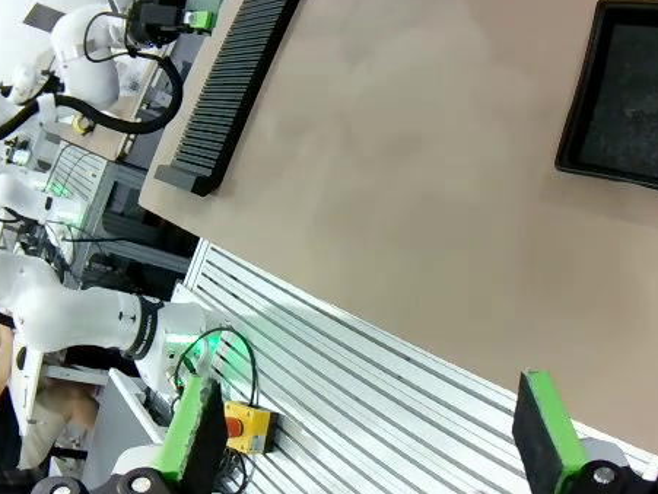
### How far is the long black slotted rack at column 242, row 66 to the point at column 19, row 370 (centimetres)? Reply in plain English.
Between the long black slotted rack at column 242, row 66 and the point at column 19, row 370, the distance is 185.7 cm.

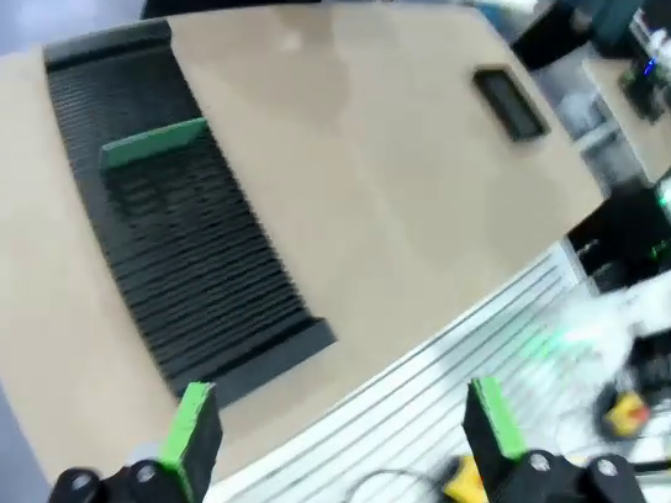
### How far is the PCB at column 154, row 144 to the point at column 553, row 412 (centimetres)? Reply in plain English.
Between the PCB at column 154, row 144 and the point at column 553, row 412, the distance is 90.0 cm.

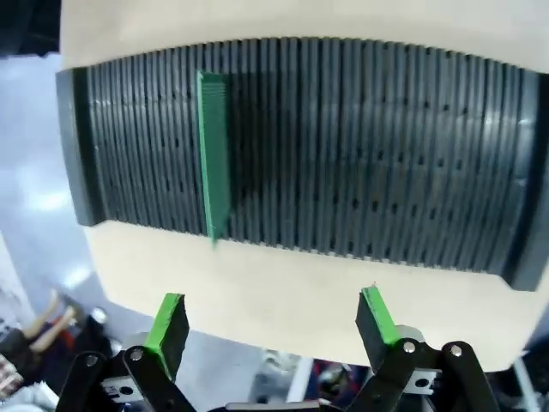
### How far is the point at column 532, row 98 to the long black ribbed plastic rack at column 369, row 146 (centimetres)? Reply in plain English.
Between the point at column 532, row 98 and the long black ribbed plastic rack at column 369, row 146, the distance is 14.2 cm.

